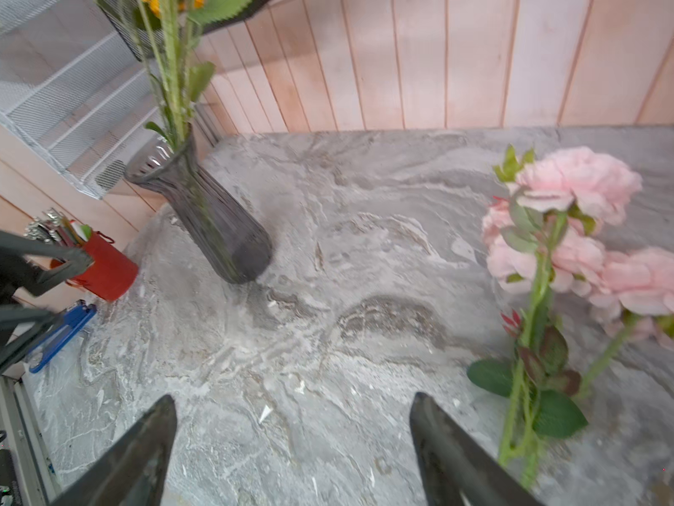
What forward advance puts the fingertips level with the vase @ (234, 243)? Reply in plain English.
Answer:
Approximately 30.5 cm.
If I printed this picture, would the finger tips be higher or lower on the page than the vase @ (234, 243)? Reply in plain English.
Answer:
The finger tips are lower in the picture.
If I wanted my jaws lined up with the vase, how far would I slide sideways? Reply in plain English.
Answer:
It comes to 9.2 cm to the left.
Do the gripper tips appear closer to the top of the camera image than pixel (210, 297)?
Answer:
No.
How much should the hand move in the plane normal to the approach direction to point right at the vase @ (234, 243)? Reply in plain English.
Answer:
You'd move 9.2 cm to the left and 8.7 cm down.
